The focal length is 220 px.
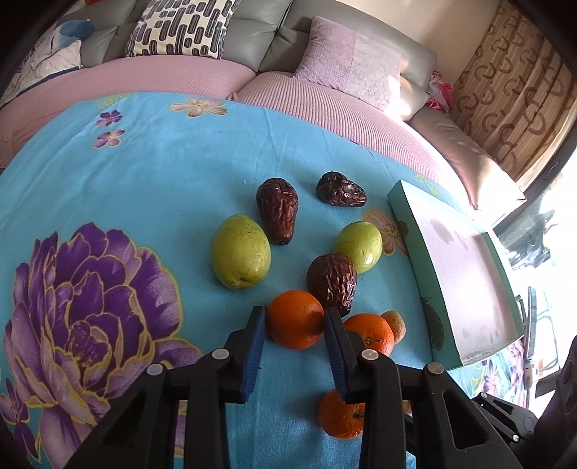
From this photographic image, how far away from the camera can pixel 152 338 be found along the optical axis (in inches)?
3.91

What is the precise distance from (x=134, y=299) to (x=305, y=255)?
127 mm

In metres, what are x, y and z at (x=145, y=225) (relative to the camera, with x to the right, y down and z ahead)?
(-0.107, -0.021, 0.134)

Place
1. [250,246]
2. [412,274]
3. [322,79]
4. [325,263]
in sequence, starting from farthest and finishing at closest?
1. [322,79]
2. [412,274]
3. [325,263]
4. [250,246]

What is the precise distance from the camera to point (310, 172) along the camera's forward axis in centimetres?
23.8

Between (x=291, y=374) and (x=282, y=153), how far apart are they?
0.226 meters

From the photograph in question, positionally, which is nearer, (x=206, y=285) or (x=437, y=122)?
(x=206, y=285)

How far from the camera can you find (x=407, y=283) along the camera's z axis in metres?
0.197

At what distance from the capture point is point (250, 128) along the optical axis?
251mm

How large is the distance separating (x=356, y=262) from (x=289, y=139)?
197 mm

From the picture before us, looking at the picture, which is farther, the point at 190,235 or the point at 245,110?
the point at 245,110

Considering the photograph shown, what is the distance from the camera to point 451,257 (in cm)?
25.7

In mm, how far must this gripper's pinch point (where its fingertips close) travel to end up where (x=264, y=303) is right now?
19

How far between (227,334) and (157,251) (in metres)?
0.072

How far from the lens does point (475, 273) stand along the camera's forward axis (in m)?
0.268

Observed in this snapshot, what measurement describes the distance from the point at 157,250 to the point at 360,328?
141mm

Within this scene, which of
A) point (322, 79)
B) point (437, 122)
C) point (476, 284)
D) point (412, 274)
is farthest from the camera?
point (437, 122)

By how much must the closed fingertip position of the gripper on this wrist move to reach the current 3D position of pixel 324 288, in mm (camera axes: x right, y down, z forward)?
(21, -13, 10)

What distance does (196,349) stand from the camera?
10.7cm

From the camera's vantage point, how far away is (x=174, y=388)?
0.203 ft

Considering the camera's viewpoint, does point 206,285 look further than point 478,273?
No

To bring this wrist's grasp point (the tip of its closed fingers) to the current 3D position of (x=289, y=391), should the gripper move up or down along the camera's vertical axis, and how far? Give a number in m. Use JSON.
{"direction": "down", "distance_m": 0.045}

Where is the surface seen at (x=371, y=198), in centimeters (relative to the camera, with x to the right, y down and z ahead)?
(10.0, -7.0, 25.9)

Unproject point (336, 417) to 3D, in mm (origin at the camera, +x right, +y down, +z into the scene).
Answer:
(24, 88, 95)

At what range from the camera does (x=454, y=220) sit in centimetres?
30.8

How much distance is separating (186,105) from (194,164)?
0.153 m

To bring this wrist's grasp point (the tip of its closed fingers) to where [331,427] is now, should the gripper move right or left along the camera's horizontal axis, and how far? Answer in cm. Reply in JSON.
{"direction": "right", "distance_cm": 2.2}
